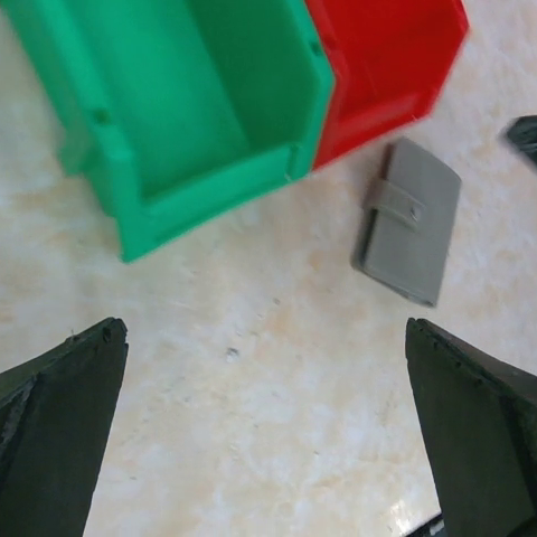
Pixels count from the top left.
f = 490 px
To be level with the grey card holder seen at (412,198), the gripper must still advance 17.5 cm.
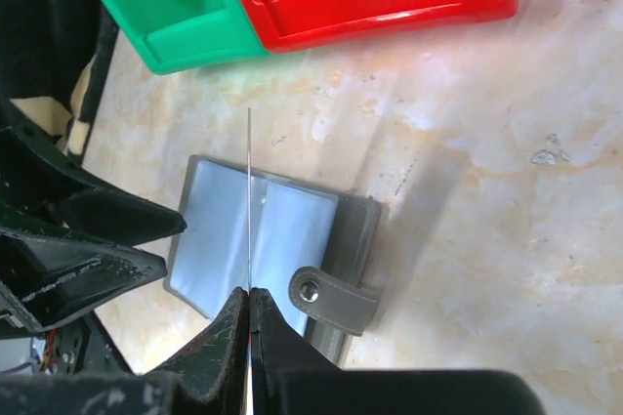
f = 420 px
To be level with the red bin seen at (296,24), the gripper must still advance 12.7 cm.
